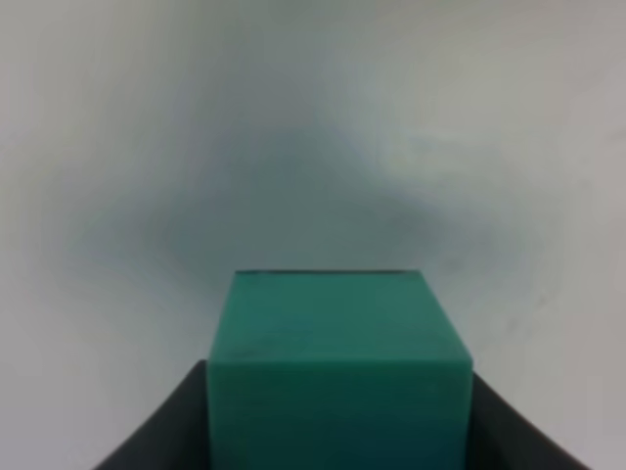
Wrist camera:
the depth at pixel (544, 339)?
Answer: 0.203 m
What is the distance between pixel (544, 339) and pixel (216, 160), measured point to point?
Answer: 0.125 m
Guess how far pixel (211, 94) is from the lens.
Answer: 0.189 m
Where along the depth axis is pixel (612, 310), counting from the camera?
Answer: 0.200 m
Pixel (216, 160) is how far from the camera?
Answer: 0.194 m
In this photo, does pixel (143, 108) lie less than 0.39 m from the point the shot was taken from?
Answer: yep
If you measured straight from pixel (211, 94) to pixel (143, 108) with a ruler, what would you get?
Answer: 0.023 m
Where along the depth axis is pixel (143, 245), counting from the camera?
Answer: 0.203 m
